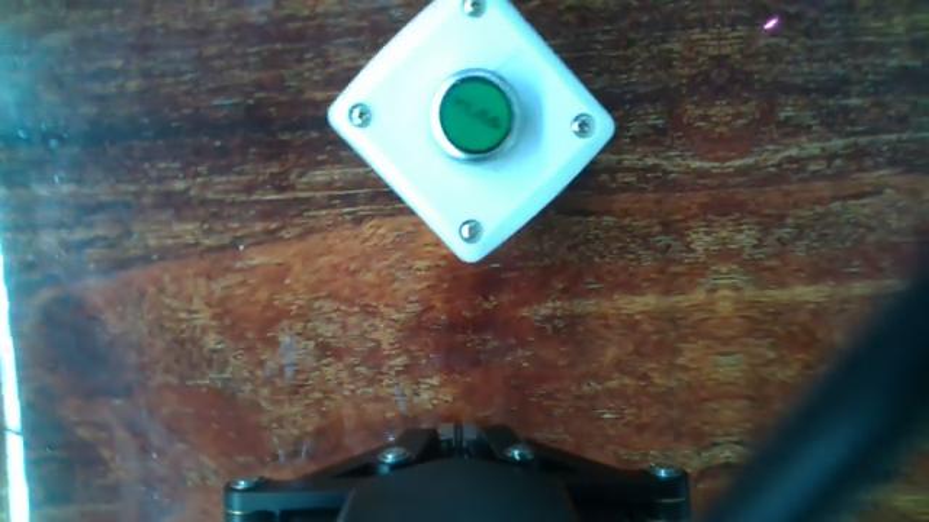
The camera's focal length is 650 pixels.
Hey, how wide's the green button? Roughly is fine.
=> 1 inch
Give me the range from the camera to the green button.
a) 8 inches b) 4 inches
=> a
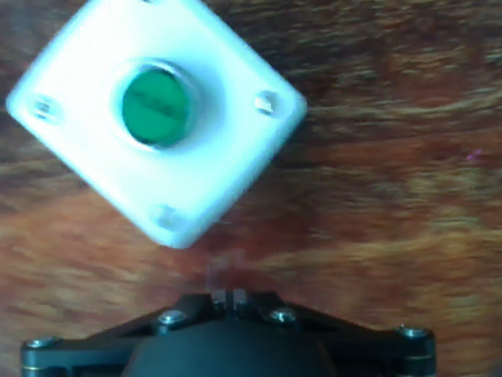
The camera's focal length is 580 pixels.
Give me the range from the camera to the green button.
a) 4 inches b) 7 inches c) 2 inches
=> b
